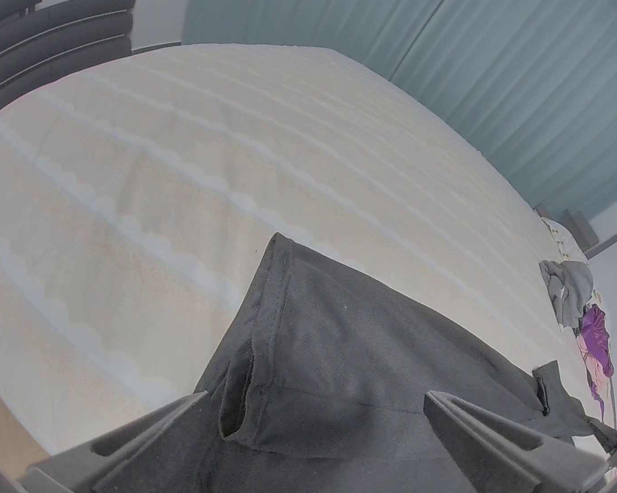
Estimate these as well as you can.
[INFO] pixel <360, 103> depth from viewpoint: 50.2 centimeters.
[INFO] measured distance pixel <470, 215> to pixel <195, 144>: 45.5 centimeters.
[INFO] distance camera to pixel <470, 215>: 39.0 centimeters.
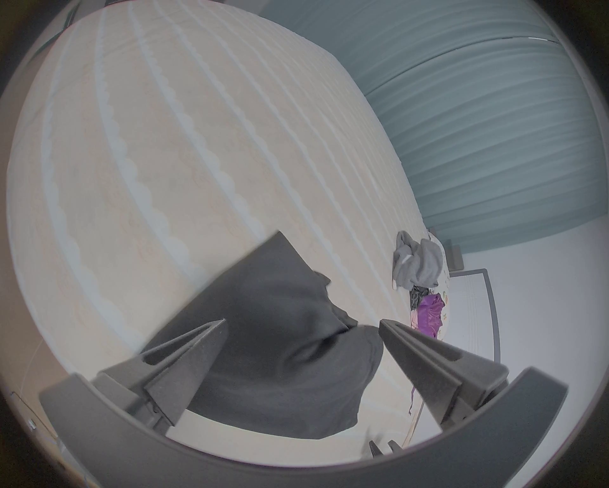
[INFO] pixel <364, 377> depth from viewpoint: 22.9 centimeters.
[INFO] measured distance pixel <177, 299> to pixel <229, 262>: 5.7 centimeters.
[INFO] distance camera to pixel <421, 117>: 88.3 centimeters.
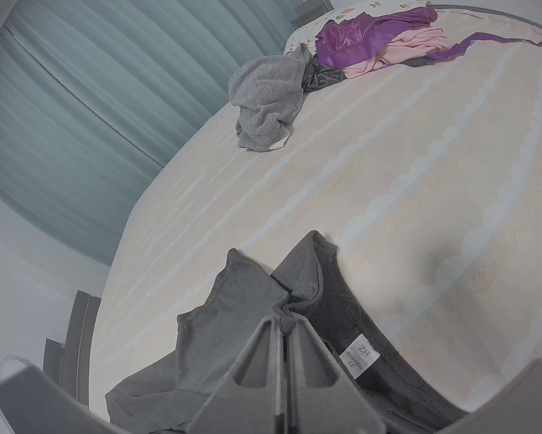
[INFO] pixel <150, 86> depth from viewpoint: 99.8 centimeters.
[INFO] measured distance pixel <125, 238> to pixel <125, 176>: 84.4 centimeters.
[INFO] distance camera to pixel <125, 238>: 82.5 centimeters.
